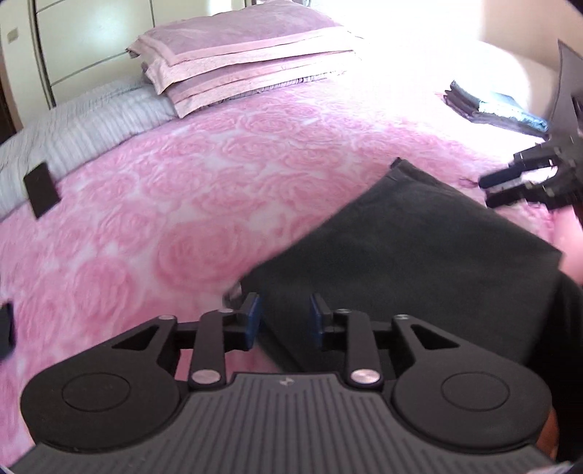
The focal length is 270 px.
Query: What's the depth of the pink rose-patterned bedspread at column 182, row 226 in this frame? Answer in centimeters. Leave out the unit.
Result: 33.6
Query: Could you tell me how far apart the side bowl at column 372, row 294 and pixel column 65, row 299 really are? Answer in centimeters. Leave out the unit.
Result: not visible
